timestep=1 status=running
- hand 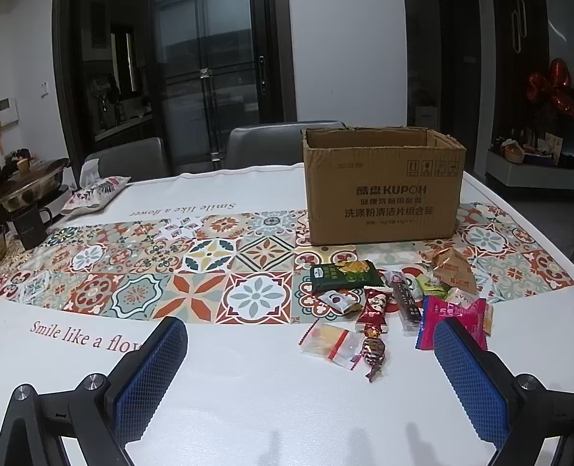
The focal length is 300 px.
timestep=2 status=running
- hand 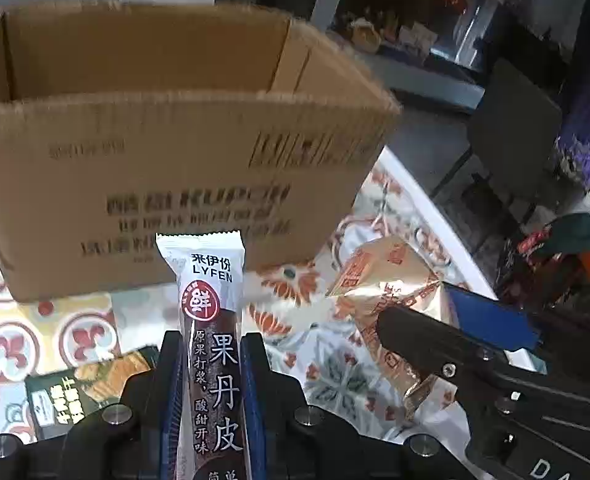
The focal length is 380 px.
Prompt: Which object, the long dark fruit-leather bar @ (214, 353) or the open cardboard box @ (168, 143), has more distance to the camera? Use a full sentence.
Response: Comparing how far the long dark fruit-leather bar @ (214, 353) and the open cardboard box @ (168, 143) are from the camera, the farther is the open cardboard box.

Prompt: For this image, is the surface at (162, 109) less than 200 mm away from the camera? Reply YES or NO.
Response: YES

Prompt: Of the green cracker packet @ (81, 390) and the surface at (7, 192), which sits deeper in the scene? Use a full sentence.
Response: For the green cracker packet @ (81, 390) versus the surface at (7, 192), the deeper object is the green cracker packet @ (81, 390).

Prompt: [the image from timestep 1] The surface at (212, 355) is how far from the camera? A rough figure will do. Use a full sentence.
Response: The distance from the camera to the surface at (212, 355) is 291 mm.

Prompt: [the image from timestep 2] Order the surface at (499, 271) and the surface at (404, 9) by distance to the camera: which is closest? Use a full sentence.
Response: Comparing the surface at (499, 271) and the surface at (404, 9), the smaller distance from the camera belongs to the surface at (499, 271).

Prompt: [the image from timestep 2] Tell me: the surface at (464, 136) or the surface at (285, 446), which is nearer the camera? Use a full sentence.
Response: Between the surface at (464, 136) and the surface at (285, 446), the one closer to the camera is the surface at (285, 446).

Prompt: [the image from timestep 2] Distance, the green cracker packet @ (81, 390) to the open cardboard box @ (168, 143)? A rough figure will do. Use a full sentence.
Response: The estimated distance from the open cardboard box @ (168, 143) to the green cracker packet @ (81, 390) is 142 mm.

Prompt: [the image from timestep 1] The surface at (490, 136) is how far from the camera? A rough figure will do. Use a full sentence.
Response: Along the camera's viewing axis, the surface at (490, 136) is 2126 mm out.

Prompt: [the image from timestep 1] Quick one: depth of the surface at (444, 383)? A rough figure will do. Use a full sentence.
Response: The estimated depth of the surface at (444, 383) from the camera is 226 mm.

